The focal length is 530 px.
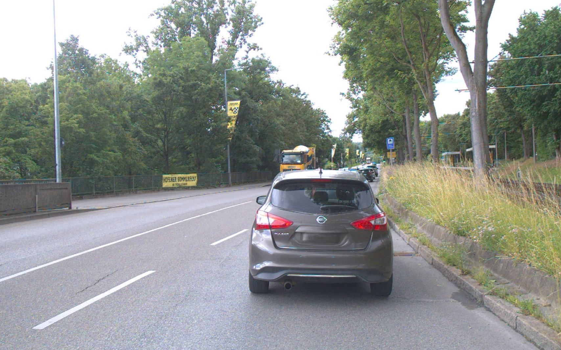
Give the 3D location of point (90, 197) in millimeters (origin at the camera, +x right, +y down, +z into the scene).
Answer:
(-10936, 1219, 30727)

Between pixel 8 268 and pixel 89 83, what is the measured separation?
33.3 meters

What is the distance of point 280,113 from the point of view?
229 ft

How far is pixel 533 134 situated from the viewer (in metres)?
53.4

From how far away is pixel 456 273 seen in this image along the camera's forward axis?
7420mm

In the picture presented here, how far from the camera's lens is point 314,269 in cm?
591

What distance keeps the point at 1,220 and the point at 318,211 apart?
12.0 m

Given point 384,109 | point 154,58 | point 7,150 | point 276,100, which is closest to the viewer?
point 7,150

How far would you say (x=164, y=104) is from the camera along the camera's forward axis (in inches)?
1756

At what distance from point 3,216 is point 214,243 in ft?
26.3

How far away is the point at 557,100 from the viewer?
4154 centimetres

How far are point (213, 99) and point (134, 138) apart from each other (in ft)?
29.7

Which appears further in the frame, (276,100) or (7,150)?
(276,100)

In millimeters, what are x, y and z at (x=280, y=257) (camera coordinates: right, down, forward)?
(-1, 885, 5990)

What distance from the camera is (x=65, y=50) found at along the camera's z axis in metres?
37.1

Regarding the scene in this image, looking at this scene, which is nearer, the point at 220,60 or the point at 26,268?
the point at 26,268

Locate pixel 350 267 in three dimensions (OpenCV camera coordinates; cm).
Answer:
(78, 98, 593)

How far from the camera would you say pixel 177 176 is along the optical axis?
4079 cm

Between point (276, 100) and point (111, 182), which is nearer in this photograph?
point (111, 182)

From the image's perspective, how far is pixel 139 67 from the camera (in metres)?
66.9

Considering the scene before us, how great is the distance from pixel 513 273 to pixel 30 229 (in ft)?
39.0

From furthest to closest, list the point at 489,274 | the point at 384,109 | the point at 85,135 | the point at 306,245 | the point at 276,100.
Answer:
the point at 276,100 → the point at 384,109 → the point at 85,135 → the point at 489,274 → the point at 306,245

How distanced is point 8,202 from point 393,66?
18.1 m
